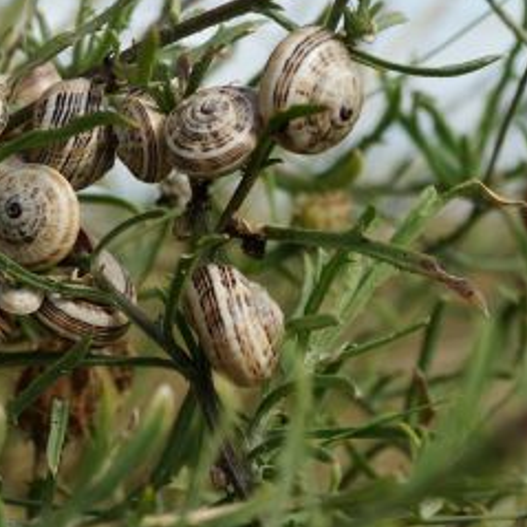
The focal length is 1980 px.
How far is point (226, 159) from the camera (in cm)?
24.4
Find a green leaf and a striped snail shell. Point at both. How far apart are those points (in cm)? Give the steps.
Green leaf: at (45, 137), depth ≈ 24.8 cm
Striped snail shell: at (312, 84), depth ≈ 24.4 cm
Offset across the image ≈ 3.3 cm
Depth offset = 24.8 - 24.4 = 0.4 cm
Distance = sqrt(offset across the image^2 + depth offset^2) = sqrt(3.3^2 + 0.4^2) = 3.3 cm
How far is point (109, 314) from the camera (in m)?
0.259
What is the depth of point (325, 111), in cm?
24.2
